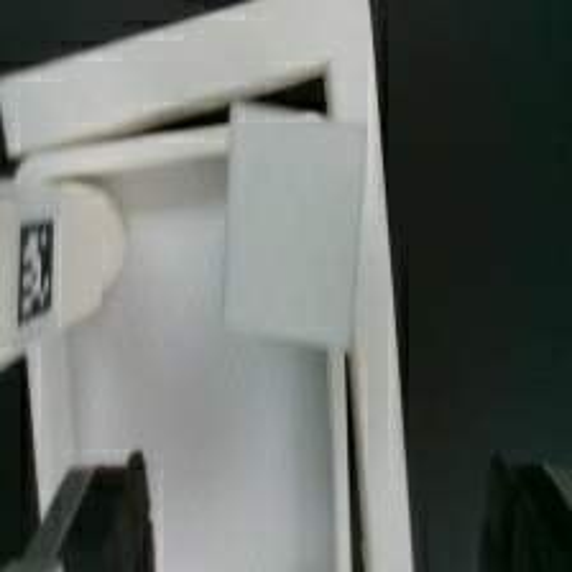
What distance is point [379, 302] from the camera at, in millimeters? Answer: About 195 millimeters
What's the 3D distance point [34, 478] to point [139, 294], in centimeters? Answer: About 8.3 centimeters
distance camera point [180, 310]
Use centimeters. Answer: About 22.1 centimeters
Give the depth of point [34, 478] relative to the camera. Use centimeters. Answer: About 22.5 centimeters
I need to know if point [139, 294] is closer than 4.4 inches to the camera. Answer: No
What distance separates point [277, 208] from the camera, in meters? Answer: About 0.093 meters
